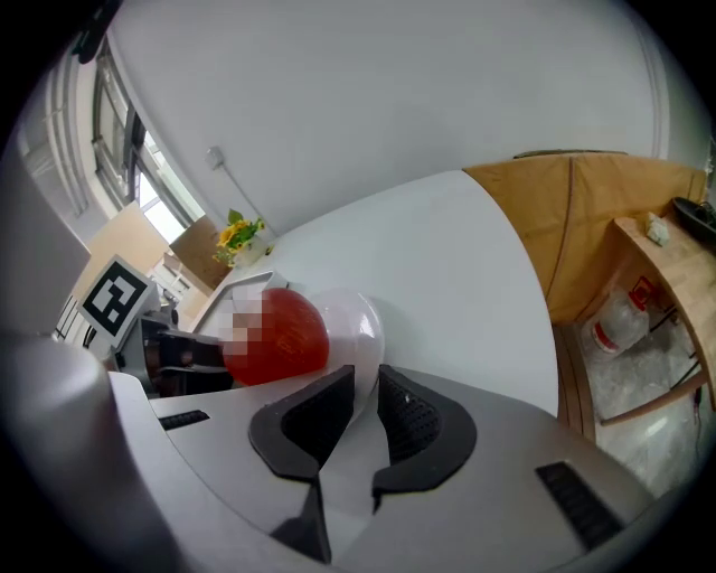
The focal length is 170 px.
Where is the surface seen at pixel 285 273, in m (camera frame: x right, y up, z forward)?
(-0.165, 0.026, 0.334)

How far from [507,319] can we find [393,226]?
0.665ft

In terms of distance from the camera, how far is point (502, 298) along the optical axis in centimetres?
10.4

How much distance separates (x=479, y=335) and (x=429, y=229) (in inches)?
5.87

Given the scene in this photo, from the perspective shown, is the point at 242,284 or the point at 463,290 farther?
the point at 242,284

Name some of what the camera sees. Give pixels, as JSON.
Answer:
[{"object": "apple", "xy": [276, 336]}]

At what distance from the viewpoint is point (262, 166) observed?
1.781 ft

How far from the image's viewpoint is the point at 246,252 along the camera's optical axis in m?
0.56

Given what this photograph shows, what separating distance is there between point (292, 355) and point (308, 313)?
1.20 inches

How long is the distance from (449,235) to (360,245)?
0.13 m

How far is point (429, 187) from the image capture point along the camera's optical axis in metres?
0.30

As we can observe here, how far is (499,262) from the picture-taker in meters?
0.12

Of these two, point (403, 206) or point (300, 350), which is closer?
point (300, 350)

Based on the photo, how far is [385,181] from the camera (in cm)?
51.7

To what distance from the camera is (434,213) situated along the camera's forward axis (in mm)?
225

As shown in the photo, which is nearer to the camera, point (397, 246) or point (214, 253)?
point (397, 246)

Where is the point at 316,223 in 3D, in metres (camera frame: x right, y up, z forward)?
(-0.156, 0.202, 0.513)

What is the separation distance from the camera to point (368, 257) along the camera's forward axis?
22.3cm
